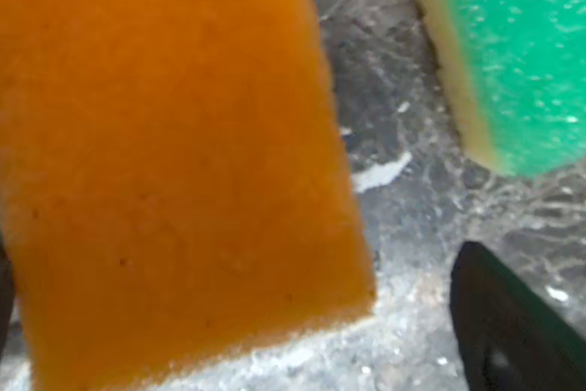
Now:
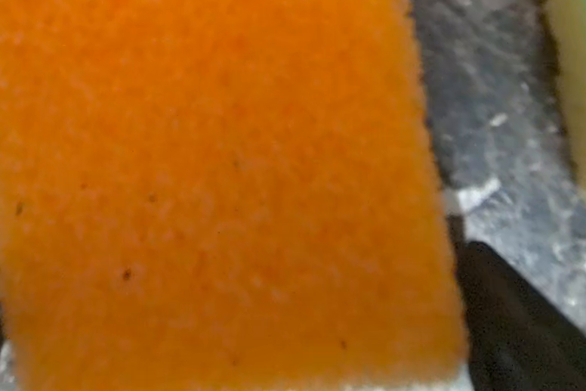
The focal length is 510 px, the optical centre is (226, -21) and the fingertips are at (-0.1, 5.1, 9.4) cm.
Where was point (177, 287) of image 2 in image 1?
[162, 268]
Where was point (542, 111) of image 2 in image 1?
[432, 96]
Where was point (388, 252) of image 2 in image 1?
[318, 221]
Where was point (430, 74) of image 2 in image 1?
[350, 80]
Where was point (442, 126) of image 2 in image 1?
[366, 117]
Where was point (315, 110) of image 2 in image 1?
[262, 118]
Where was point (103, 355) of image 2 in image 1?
[103, 332]
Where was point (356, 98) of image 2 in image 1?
[290, 106]
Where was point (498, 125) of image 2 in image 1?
[403, 111]
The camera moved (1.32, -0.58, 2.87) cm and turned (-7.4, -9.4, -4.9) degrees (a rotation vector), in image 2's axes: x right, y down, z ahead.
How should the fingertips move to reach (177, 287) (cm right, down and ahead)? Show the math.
In image 1: (162, 268)
Lens distortion: small
With the camera's turn undone = (162, 268) rotated by (7.4, 9.4, 4.9) degrees = (227, 182)
Shift in y = 182 − 287 = -105 px
Pixels from centre = 182 − (-21) = 203 px
Depth = (focal length × move down − pixels from centre × move ahead) ÷ shift = (510 × (-0.58) − 203 × 2.87) ÷ (-105) = (-295.8 − 582.61) ÷ (-105) = -878.41 ÷ (-105) = 8.4 cm
Right of the camera ≈ -0.8 cm
Down from the camera ≈ 4.7 cm
Offset = (right, down, depth) − fingertips = (-0.8, 4.7, 8.4) − (-0.1, 5.1, 9.4) = (-0.7, -0.4, -1.0) cm
Between the fingers? yes
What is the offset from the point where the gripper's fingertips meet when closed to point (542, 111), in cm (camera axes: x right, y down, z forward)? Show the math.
In image 1: (432, 96)
Lens distortion: small
With the camera's turn undone = (432, 96) rotated by (7.4, 9.4, 4.9) degrees = (522, 57)
Shift in y = 57 − 111 = -54 px
Pixels from centre = 57 − (-21) = 78 px
Depth = (focal length × move down − pixels from centre × move ahead) ÷ shift = (510 × (-0.58) − 78 × 2.87) ÷ (-54) = (-295.8 − 223.86) ÷ (-54) = -519.66 ÷ (-54) = 9.6 cm
Right of the camera ≈ 6.0 cm
Down from the camera ≈ 2.3 cm
Offset = (right, down, depth) − fingertips = (6.0, 2.3, 9.6) − (-0.1, 5.1, 9.4) = (6.1, -2.8, 0.2) cm
Between the fingers? no
